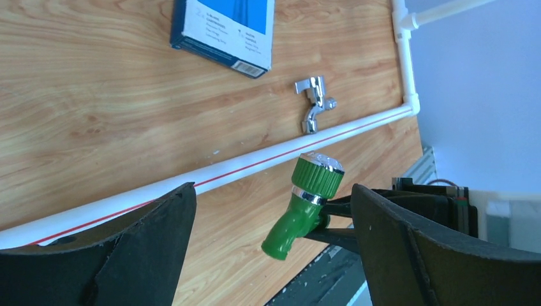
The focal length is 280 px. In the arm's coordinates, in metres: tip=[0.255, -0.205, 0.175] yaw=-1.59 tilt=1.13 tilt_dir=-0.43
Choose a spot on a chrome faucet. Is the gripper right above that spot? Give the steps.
Chrome faucet: pixel (312, 84)
Spot straight below the gripper: (163, 182)
Error right in the image ≈ 0.199 m
Error up in the image ≈ 0.144 m
Image right, in the arm's axes = (cos(yaw), sin(yaw)) = (cos(-1.59), sin(-1.59)) = (-0.019, -1.000)
Image up, in the arm's axes = (-sin(yaw), cos(yaw)) = (1.000, -0.019)
Move = error right · image right + error up · image up = 0.199 · (-0.019, -1.000) + 0.144 · (1.000, -0.019) = (0.140, -0.202) m
New position = tip + move = (0.255, -0.205) + (0.140, -0.202) = (0.395, -0.407) m
Length of the move = √(0.140² + (-0.202)²) = 0.246 m
Lined up (within 0.02 m)? 0.246 ≥ 0.02, so no
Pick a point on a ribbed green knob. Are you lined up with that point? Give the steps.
Ribbed green knob: pixel (318, 172)
Spot straight below the gripper: (163, 182)
Error right in the image ≈ 0.065 m
Error up in the image ≈ 0.010 m
Image right, in the arm's axes = (cos(yaw), sin(yaw)) = (cos(-1.59), sin(-1.59)) = (-0.019, -1.000)
Image up, in the arm's axes = (-sin(yaw), cos(yaw)) = (1.000, -0.019)
Move = error right · image right + error up · image up = 0.065 · (-0.019, -1.000) + 0.010 · (1.000, -0.019) = (0.009, -0.065) m
New position = tip + move = (0.255, -0.205) + (0.009, -0.065) = (0.264, -0.270) m
Length of the move = √(0.009² + (-0.065)²) = 0.066 m
Lined up (within 0.02 m)? 0.066 ≥ 0.02, so no
